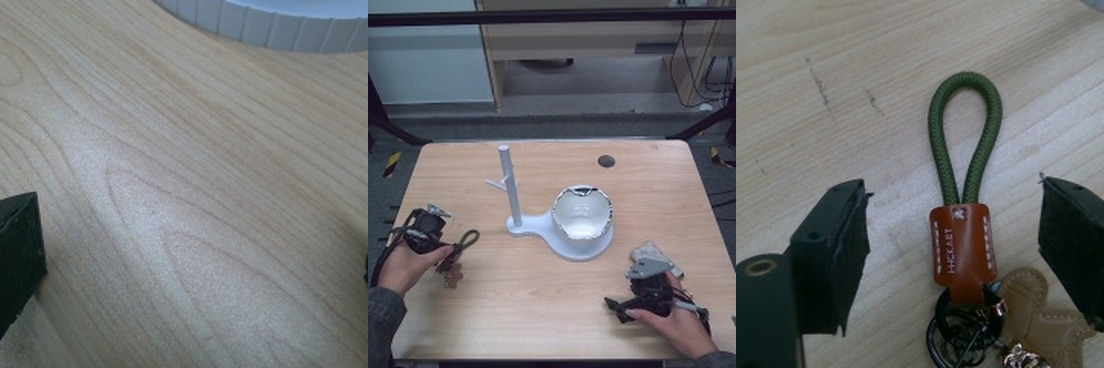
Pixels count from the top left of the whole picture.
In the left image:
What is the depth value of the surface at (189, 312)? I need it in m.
about 0.090 metres
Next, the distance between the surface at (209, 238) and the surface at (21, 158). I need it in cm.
about 6.6 centimetres
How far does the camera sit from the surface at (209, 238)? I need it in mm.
about 99 millimetres
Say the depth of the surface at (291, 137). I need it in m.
about 0.116 metres
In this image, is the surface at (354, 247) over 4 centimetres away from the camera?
yes
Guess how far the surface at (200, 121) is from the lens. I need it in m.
about 0.118 metres
